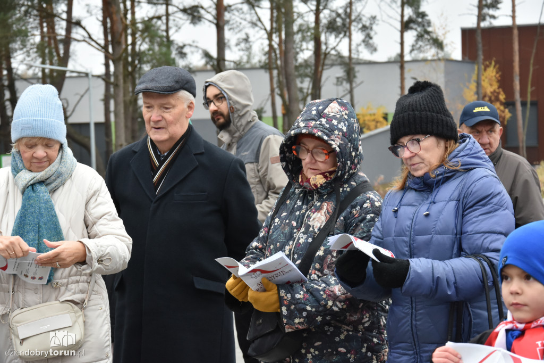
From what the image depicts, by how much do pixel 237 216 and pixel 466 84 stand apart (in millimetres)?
32996

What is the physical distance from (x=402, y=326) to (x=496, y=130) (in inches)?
114

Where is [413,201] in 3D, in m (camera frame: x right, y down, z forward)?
(0.60, 0.09, 2.62)

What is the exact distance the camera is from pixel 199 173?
3691mm

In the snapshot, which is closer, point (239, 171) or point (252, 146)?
point (239, 171)

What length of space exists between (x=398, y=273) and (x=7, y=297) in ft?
6.18

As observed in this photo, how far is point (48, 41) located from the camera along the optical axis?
19.8 m

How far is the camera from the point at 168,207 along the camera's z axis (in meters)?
3.59

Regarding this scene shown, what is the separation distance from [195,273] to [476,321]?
1738 mm

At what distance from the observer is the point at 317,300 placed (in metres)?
2.70

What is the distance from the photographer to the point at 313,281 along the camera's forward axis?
9.04 ft

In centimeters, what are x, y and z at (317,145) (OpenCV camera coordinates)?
(22, -18, 301)

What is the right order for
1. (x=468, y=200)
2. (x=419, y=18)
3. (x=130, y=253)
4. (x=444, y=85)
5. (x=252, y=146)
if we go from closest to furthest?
(x=468, y=200) < (x=130, y=253) < (x=252, y=146) < (x=419, y=18) < (x=444, y=85)

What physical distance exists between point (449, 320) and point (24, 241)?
196 centimetres

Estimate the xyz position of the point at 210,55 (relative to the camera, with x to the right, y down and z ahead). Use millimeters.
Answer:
(-1917, -3925, 19297)

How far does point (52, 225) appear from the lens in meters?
3.00

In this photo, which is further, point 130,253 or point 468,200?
point 130,253

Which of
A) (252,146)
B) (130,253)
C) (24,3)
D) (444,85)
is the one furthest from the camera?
(444,85)

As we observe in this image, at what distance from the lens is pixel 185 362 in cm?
354

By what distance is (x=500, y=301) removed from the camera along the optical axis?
2.36m

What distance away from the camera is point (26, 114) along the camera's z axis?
307cm

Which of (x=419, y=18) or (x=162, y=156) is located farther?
(x=419, y=18)

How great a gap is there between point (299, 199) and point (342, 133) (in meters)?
0.40
